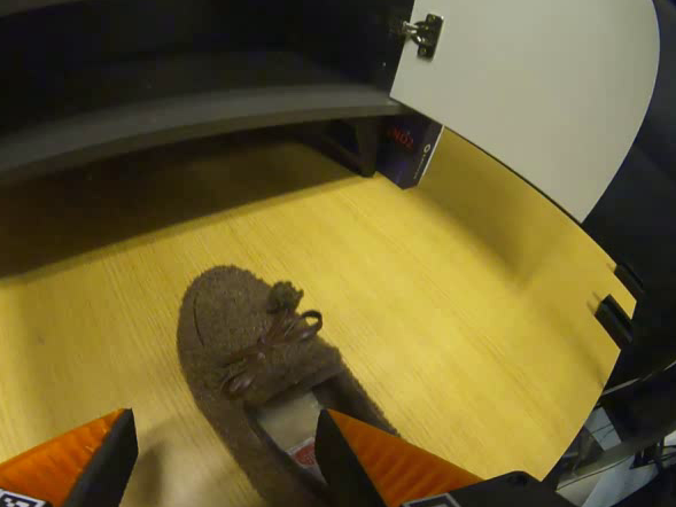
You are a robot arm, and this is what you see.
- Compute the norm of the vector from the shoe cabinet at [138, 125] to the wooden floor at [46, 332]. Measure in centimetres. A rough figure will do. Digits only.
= 19
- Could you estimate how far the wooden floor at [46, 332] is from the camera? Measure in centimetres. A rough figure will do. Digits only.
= 19
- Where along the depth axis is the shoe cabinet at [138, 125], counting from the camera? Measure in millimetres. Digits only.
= 218
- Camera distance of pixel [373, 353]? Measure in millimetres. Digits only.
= 273
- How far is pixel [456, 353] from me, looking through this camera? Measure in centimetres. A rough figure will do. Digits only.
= 30
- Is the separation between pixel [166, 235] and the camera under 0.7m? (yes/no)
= yes
